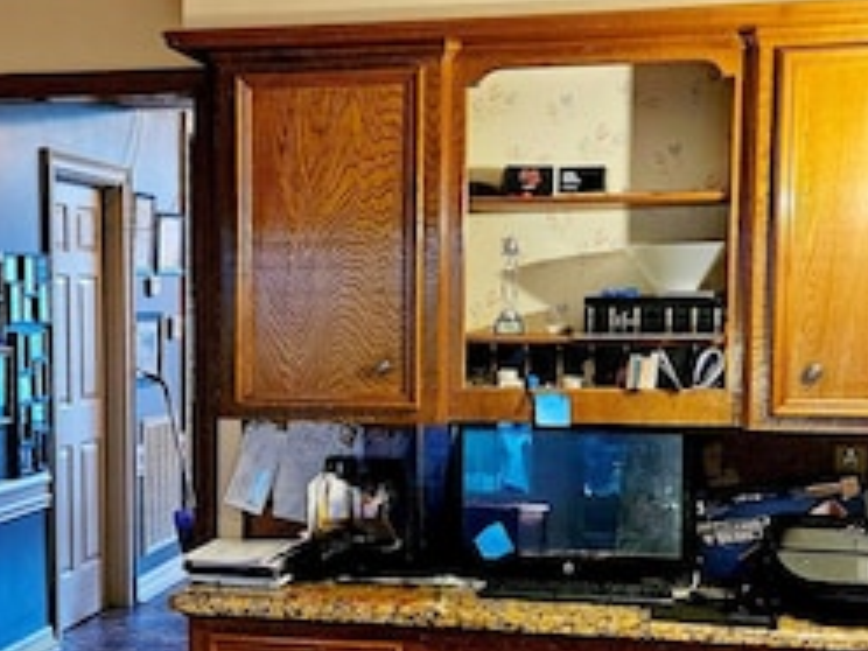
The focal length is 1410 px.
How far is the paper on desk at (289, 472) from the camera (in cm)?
357.6
